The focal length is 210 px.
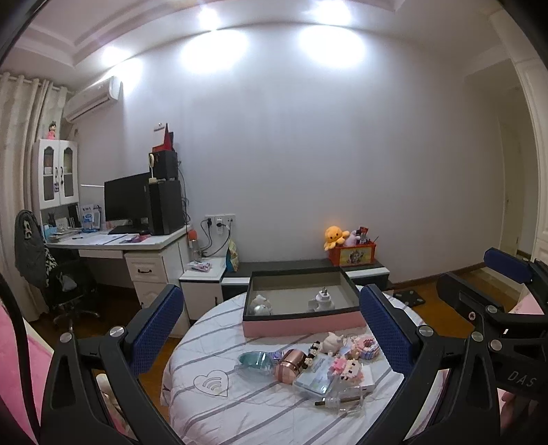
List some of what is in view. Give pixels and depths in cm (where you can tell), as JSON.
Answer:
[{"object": "toy crate", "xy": [352, 254], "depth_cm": 141.9}, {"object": "clear bottle", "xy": [343, 398]}, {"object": "teal dish", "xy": [255, 360], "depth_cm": 29.1}, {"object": "office chair", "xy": [63, 284]}, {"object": "white figurine", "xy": [260, 308], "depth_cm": 43.9}, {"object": "rose-gold cylinder", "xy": [290, 365], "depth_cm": 28.0}]

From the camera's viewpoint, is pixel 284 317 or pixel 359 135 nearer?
pixel 284 317

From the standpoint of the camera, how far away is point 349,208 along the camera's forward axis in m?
1.578

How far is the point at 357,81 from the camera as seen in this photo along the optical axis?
139.9 centimetres

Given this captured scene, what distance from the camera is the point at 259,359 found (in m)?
0.292

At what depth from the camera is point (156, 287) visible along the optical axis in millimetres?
1122

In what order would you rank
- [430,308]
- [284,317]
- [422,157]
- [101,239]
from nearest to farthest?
1. [284,317]
2. [101,239]
3. [430,308]
4. [422,157]

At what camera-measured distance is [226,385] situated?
26.8 centimetres

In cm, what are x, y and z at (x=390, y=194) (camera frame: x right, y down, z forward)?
(96.4, -22.9, 155.9)

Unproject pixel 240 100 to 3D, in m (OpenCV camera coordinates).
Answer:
(-0.253, -0.943, 1.433)

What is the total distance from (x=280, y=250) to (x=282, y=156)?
0.704 metres

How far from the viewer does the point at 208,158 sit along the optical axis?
150.6 centimetres

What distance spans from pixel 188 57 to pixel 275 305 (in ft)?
6.603

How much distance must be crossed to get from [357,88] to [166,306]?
191.1 centimetres

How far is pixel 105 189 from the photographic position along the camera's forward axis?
137.7 centimetres

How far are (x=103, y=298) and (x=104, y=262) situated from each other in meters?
0.387

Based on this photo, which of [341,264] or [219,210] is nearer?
[341,264]

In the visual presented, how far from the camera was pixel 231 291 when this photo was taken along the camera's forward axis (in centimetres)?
129.4
